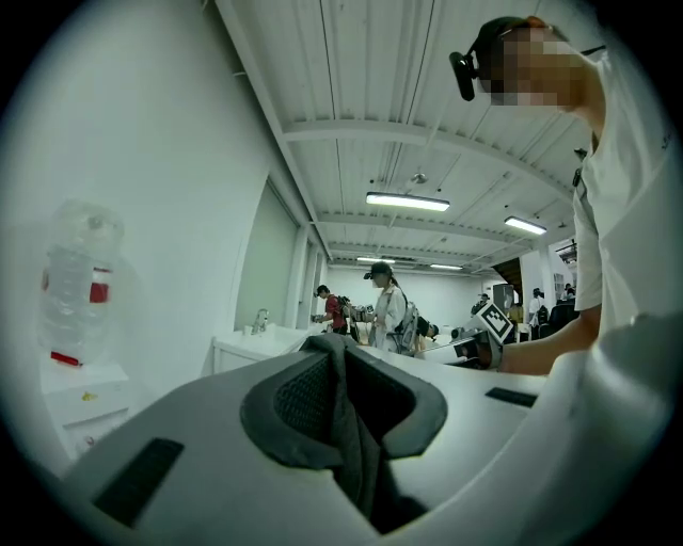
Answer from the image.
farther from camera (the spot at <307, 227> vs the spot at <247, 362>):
the spot at <307, 227>
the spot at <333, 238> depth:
426 cm
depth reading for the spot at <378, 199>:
205 cm
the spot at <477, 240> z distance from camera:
332 cm
